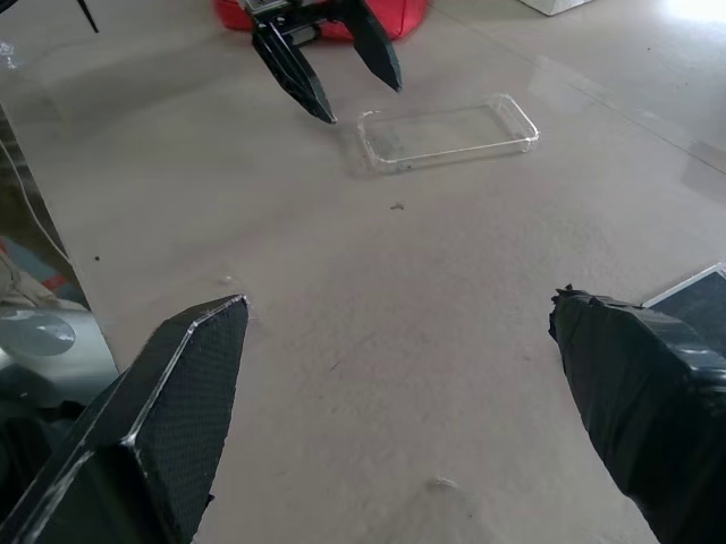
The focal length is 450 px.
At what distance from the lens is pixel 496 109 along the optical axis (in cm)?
33.6

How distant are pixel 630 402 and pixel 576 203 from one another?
0.769ft

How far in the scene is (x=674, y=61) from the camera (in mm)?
372

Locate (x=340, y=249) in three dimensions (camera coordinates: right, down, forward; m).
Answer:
(-0.009, -0.013, 0.261)

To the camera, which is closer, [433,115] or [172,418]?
[172,418]

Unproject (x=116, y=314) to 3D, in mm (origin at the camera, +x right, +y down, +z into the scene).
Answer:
(-131, 23, 242)

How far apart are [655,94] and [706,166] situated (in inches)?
3.27

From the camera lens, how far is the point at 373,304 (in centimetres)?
23.9

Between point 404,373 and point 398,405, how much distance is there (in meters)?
0.016

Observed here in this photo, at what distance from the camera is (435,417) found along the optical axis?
20.3cm

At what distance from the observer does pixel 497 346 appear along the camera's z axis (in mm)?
222

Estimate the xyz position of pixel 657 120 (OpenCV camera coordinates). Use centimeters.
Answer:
(22.1, -11.1, 32.6)

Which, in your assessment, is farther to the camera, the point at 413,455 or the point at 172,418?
the point at 413,455

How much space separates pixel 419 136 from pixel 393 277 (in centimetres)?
12.4

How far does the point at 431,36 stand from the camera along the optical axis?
0.401 m

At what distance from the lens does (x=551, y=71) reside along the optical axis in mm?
366

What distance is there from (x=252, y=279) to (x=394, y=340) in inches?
3.40

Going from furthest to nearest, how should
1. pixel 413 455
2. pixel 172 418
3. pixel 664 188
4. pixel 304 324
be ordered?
1. pixel 664 188
2. pixel 304 324
3. pixel 413 455
4. pixel 172 418

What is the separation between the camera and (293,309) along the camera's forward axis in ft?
0.780

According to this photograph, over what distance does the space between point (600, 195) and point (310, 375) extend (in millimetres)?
213

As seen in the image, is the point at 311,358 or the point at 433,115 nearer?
the point at 311,358

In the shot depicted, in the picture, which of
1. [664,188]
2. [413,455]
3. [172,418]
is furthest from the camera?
[664,188]

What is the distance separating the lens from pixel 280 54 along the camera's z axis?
0.294 metres
